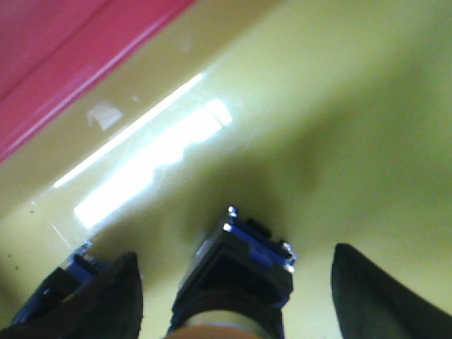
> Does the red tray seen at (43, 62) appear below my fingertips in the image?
No.
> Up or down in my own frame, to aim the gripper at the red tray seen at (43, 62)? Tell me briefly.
Go up.
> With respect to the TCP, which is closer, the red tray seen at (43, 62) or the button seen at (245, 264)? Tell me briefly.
The button — that one's closer.
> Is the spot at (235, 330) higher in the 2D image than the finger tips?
No.
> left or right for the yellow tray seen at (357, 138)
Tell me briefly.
Right.
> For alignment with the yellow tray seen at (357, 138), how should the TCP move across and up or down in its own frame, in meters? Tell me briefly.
You'd move 0.044 m right and 0.034 m up.
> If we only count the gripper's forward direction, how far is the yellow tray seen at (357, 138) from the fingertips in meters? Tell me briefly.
About 0.040 m.
